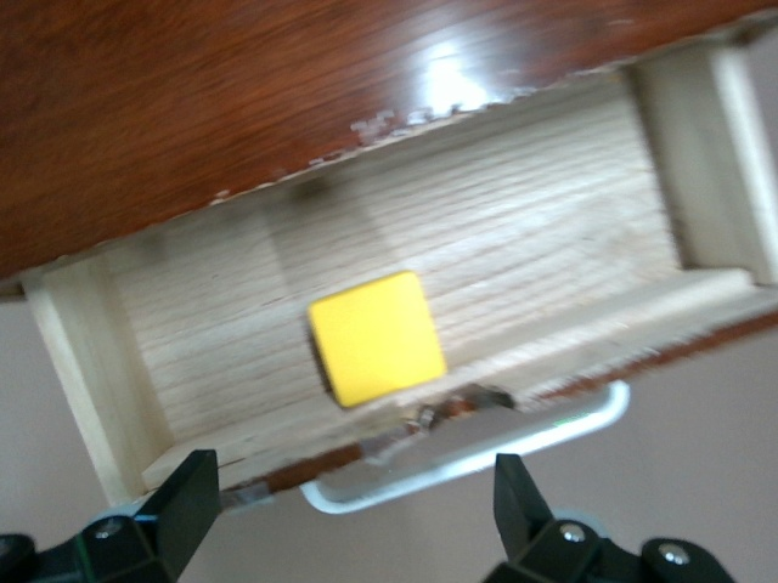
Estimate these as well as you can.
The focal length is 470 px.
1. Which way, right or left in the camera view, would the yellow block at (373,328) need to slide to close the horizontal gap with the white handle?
right
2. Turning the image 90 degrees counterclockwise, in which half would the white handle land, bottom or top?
top
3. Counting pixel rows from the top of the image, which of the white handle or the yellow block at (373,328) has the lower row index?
the yellow block
